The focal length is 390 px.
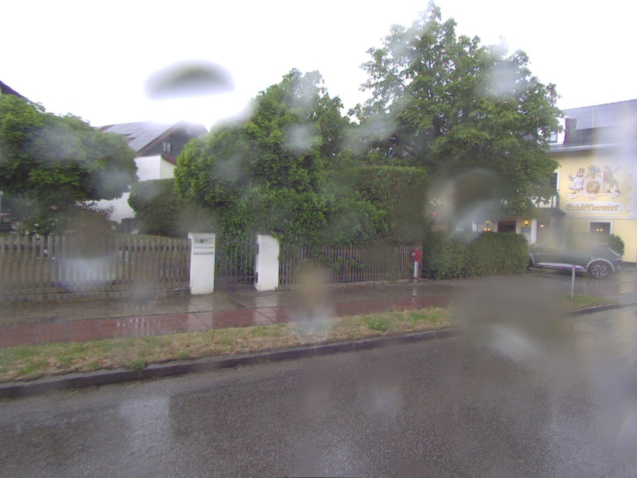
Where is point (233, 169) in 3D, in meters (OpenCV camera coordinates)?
(-1.96, -1.52, 9.02)

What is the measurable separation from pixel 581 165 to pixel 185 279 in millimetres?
24897

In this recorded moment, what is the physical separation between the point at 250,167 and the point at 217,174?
30.0 inches

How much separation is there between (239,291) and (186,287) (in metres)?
1.18

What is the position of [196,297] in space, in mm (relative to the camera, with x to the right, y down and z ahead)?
(-2558, 1185, 8225)

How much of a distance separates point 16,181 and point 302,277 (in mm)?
7856

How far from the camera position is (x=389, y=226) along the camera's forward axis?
11439 mm

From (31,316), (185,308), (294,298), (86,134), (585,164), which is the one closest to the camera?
(31,316)

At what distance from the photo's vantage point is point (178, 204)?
65.6 feet

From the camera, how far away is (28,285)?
681cm

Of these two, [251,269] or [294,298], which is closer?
[294,298]

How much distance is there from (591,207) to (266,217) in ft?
74.6

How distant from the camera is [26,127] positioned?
931cm

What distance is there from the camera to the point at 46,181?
1013 centimetres

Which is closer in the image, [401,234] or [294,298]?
[294,298]

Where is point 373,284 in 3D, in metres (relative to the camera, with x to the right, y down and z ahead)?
(1.55, 1.25, 11.12)

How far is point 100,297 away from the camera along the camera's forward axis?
728 centimetres

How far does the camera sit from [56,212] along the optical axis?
10.6 m

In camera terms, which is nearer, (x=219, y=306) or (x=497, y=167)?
(x=219, y=306)

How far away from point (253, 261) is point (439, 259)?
6.73 meters

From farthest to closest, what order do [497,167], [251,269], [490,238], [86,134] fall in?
1. [490,238]
2. [497,167]
3. [86,134]
4. [251,269]

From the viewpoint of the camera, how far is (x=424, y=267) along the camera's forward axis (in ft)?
43.8

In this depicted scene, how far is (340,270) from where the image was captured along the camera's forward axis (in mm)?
10630
